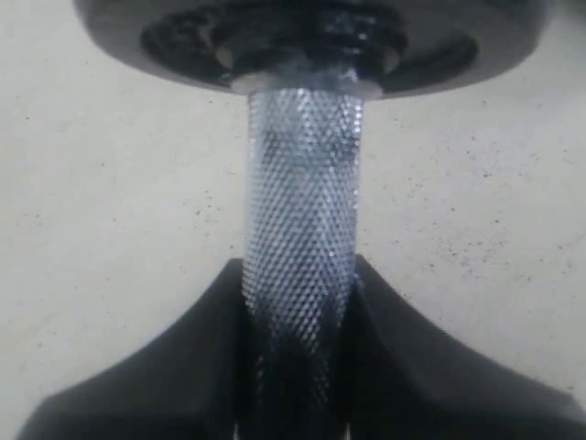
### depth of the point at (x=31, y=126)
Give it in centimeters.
Looks like 23.3 centimeters.

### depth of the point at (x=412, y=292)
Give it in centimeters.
Looks like 18.2 centimeters.

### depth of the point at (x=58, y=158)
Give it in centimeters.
Looks like 22.2 centimeters.

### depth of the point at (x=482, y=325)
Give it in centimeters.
Looks like 17.6 centimeters.

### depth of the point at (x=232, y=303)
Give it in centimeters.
Looks like 9.3 centimeters.

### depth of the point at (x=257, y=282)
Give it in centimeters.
Looks like 9.6 centimeters.

